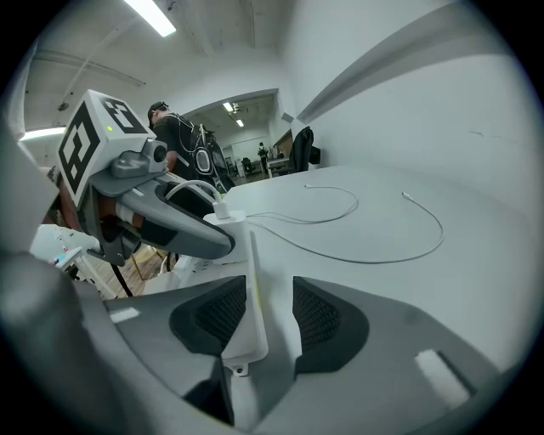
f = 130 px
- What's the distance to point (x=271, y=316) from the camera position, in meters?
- 0.111 meters.
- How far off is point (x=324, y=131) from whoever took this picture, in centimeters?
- Close to 131.7 centimeters.
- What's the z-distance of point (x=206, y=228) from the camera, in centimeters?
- Roughly 10.1 centimeters from the viewpoint.
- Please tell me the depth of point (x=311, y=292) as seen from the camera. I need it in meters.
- Its depth is about 0.075 meters.
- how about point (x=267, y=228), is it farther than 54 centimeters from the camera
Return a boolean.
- false
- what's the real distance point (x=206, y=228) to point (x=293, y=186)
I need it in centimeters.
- Looks like 44.8 centimeters.
